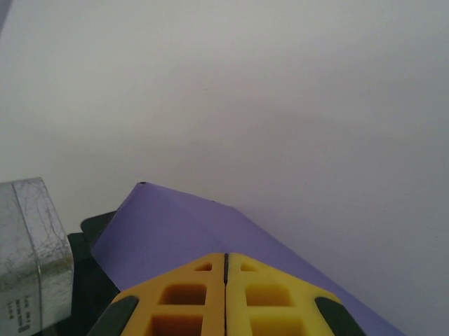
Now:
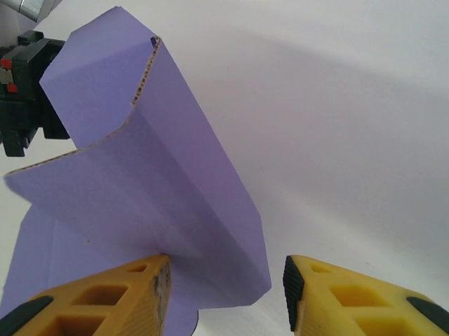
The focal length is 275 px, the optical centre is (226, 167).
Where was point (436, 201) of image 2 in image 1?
out of view
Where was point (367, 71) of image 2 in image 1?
[434, 24]
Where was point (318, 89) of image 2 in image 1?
[358, 81]
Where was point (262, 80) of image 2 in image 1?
[263, 92]
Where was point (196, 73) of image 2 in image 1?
[169, 109]
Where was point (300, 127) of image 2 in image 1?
[353, 155]
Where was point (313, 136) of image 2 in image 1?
[381, 164]
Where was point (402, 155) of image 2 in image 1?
out of view
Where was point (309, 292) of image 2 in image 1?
on the gripper
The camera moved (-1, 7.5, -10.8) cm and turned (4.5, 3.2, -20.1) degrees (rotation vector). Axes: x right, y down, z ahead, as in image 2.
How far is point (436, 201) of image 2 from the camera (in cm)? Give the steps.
In image 1: out of view, so can't triangulate
Depth ≈ 22.4 cm
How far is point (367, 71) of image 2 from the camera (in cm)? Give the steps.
In image 1: (434, 24)
Lens distortion: small
With the camera's turn undone = (434, 24) rotated by (-4.5, -3.2, 20.1) degrees = (436, 126)
Parallax in x = 436 - 367 = 69 px
Pixels from centre = 436 - 226 = 210 px
Depth = (focal length × move right - pixels from centre × move ahead) / parallax = (275 × (-1) - 210 × (-10.8)) / 69 = (-275 - (-2268)) / 69 = 1993 / 69 = 28.9 cm
